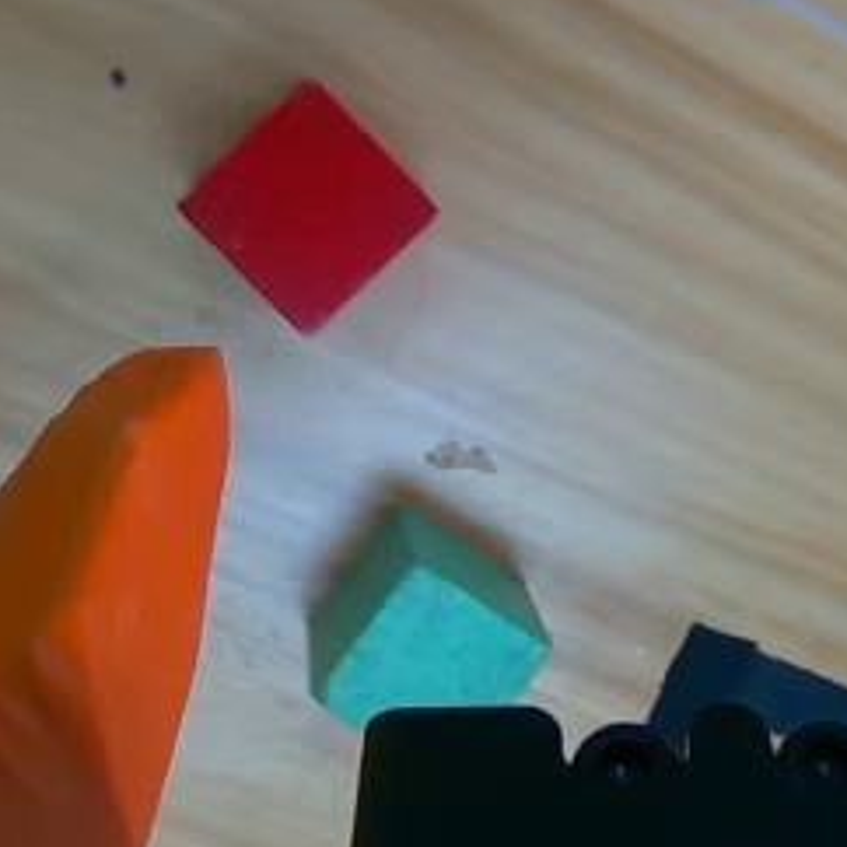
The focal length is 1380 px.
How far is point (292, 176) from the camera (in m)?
0.288
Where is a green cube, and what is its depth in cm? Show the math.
Pixel: (425, 624)
Opposite edges: (363, 726), (489, 558)
Apparent size = √((489 - 363)² + (726 - 558)²) = 210 px
Actual size ≈ 5.1 cm
Depth = focal length · actual size / apparent size = 1380 · 5.1 / 210 = 33.5 cm
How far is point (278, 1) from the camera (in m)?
0.320
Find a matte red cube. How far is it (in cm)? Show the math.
Pixel: (309, 204)
Opposite edges: (241, 140), (377, 276)
Apparent size = √((377 - 241)² + (276 - 140)²) = 192 px
Actual size ≈ 4.0 cm
Depth = focal length · actual size / apparent size = 1380 · 4.0 / 192 = 28.8 cm
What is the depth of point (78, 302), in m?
0.323
